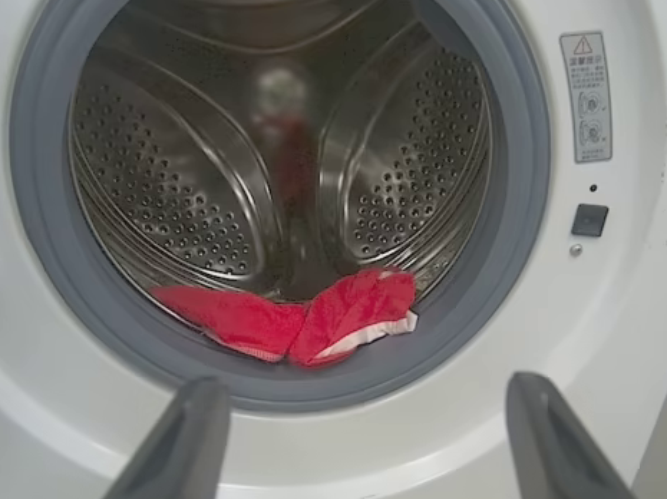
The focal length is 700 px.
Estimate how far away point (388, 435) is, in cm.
52.5
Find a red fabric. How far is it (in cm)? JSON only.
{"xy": [253, 323], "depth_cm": 53.9}
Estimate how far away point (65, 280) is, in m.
0.45
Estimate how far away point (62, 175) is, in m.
0.43
